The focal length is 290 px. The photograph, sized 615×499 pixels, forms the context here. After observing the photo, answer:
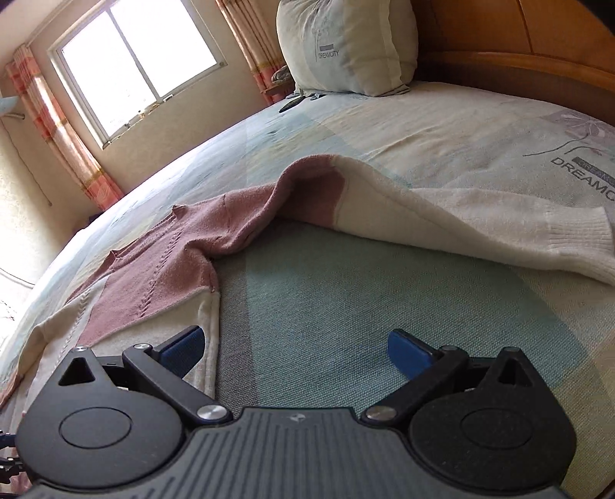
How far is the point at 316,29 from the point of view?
575 mm

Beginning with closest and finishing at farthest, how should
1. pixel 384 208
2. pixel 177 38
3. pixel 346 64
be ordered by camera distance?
1. pixel 384 208
2. pixel 346 64
3. pixel 177 38

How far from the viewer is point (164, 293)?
0.291 meters

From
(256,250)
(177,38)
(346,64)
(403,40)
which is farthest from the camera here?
(177,38)

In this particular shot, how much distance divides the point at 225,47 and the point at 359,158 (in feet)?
7.908

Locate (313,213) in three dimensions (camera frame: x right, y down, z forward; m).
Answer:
(0.013, -0.045, 0.251)

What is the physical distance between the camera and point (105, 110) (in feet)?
6.523

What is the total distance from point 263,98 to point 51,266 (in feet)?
6.794

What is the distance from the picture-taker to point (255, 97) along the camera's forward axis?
2.168 m

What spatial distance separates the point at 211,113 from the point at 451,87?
2.259m

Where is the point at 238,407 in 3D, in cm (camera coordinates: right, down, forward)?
(-3.7, 9.0, 16.1)

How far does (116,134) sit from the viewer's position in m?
2.125

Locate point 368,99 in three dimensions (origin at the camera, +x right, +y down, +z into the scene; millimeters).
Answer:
(164, -387, 578)

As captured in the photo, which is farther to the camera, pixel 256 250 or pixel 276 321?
pixel 256 250

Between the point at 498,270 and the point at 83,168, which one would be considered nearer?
the point at 498,270

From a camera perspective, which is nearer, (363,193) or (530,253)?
(530,253)

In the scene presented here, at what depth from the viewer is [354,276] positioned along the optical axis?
0.199 metres

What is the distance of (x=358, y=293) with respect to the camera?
7.37 inches

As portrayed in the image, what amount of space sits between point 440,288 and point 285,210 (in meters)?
0.165

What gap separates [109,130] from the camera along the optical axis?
211.1cm

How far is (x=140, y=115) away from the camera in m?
2.088

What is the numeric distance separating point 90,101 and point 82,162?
25.08 inches

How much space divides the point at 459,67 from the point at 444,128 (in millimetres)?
297
